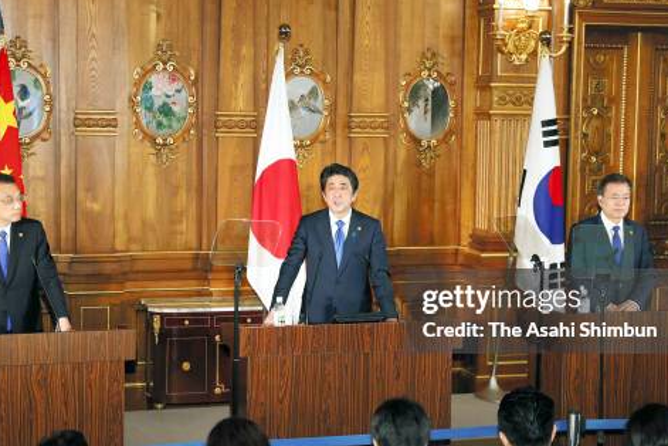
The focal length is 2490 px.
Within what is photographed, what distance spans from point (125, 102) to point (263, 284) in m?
2.11

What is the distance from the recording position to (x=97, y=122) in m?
17.0

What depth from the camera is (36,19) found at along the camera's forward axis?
55.3 feet

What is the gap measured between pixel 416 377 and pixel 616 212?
2.09m

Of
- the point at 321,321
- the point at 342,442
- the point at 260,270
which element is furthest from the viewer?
the point at 260,270

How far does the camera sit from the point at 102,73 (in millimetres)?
17039

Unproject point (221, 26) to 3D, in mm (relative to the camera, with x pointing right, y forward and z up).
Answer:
(-789, 17540, 1384)

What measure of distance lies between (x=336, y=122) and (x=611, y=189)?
478 centimetres

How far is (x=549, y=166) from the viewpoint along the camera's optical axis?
1755cm

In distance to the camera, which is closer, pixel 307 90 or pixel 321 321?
pixel 321 321

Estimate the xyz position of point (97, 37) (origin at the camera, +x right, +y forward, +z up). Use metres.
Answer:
(-1.62, 16.99, 1.26)

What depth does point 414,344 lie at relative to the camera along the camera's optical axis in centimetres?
1225

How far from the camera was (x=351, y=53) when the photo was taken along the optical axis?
18184 mm

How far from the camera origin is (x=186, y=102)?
1762 cm

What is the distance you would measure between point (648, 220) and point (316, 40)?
3.67 m

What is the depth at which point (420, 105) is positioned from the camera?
734 inches

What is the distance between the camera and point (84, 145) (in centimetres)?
1704

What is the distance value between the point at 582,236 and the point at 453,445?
2157 mm

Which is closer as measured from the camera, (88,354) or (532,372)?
(88,354)

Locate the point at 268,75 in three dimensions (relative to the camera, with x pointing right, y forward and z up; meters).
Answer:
(-0.47, 17.89, 1.05)

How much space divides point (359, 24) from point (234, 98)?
112cm

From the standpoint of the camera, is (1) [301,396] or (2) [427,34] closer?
(1) [301,396]

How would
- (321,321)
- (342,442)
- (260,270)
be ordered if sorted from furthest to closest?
(260,270), (321,321), (342,442)
